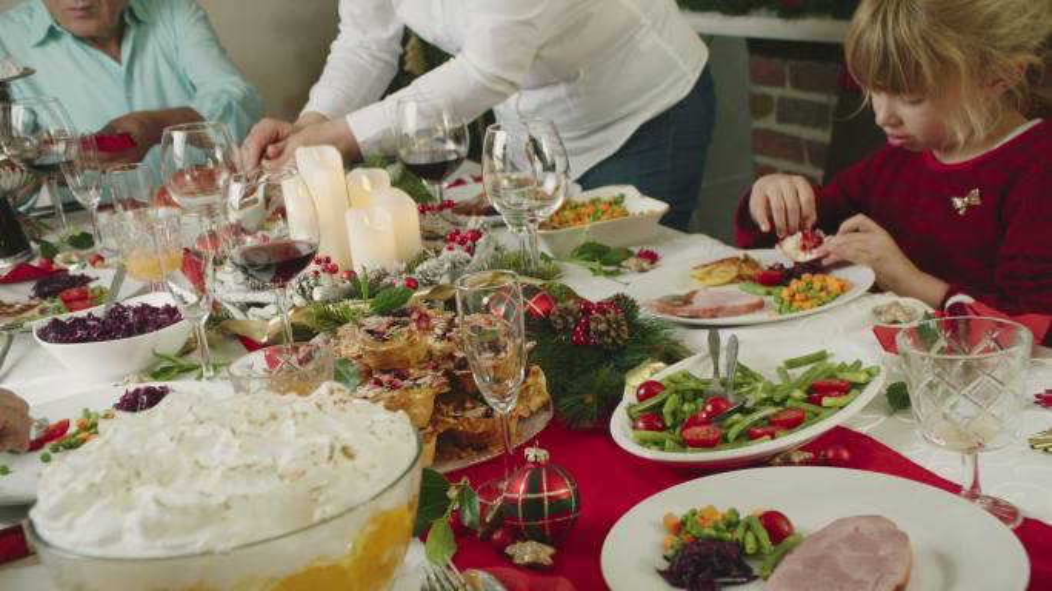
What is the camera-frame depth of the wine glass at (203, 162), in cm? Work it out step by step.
Opposite edges: (203, 121), (203, 214)
Actual span across the view ≈ 16.0 cm
Span in pixels = 214 - 121 = 93 px
Focal length ≈ 1000 px
Depth = focal length × actual span / span in pixels = 1000 × 16.0 / 93 = 172.0 cm
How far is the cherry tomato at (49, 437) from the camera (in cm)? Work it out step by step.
Opposite edges: (29, 445), (70, 422)
Actual span across the view ≈ 5.3 cm
Span in pixels = √((70 - 29)² + (445 - 422)²) = 47 px
Depth = focal length × actual span / span in pixels = 1000 × 5.3 / 47 = 112.8 cm
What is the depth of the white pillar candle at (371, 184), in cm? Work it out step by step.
Opposite edges: (346, 185), (391, 185)
Actual span across the view ≈ 7.7 cm
Span in pixels = 391 - 346 = 45 px
Depth = focal length × actual span / span in pixels = 1000 × 7.7 / 45 = 171.1 cm
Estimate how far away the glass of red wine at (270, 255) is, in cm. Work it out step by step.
Opposite edges: (277, 171), (264, 343)
Actual span across the view ≈ 22.1 cm
Span in pixels = √((277 - 264)² + (343 - 171)²) = 172 px
Depth = focal length × actual span / span in pixels = 1000 × 22.1 / 172 = 128.5 cm
